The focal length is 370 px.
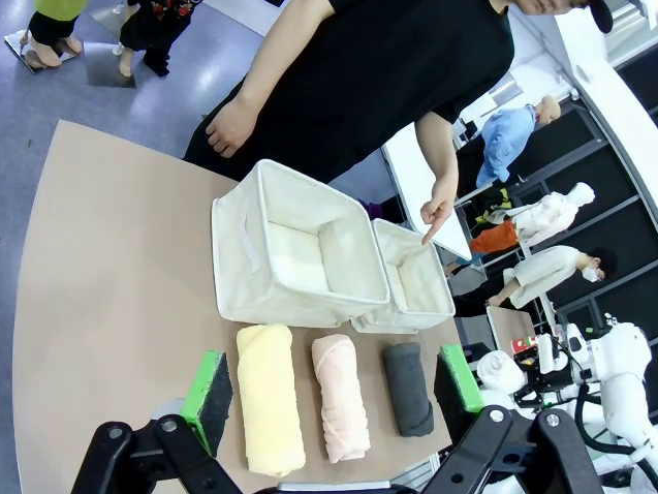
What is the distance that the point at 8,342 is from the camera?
0.83 metres

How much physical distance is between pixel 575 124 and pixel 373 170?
3.17 m

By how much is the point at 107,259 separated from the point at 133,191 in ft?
0.41

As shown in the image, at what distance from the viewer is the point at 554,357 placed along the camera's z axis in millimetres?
603

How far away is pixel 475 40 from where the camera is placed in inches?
23.43

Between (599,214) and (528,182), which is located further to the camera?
(528,182)

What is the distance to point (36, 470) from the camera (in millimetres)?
252

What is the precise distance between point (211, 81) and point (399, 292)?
189.7cm

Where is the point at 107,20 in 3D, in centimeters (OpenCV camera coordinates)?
(-129.0, -133.5, 163.6)

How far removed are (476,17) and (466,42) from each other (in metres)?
0.06

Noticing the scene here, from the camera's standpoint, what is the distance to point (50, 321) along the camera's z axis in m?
0.34

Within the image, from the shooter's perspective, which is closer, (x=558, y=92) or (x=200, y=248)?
(x=200, y=248)

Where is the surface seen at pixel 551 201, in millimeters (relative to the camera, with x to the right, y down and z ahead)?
(1918, -403, 2837)

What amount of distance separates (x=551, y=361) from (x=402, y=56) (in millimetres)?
625

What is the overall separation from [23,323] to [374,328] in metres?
0.65

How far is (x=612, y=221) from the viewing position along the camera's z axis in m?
3.63

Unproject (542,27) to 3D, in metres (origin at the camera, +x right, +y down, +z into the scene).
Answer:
(2.570, -2.650, 3.439)

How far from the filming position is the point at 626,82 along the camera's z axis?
11.029ft

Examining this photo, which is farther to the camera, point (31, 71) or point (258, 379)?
point (31, 71)

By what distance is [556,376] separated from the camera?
61.2 cm

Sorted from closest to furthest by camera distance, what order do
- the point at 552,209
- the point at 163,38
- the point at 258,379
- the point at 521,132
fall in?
the point at 258,379, the point at 163,38, the point at 521,132, the point at 552,209

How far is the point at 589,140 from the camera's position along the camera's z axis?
391.8cm

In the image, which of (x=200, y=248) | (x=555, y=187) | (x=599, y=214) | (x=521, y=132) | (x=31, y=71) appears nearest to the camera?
(x=200, y=248)
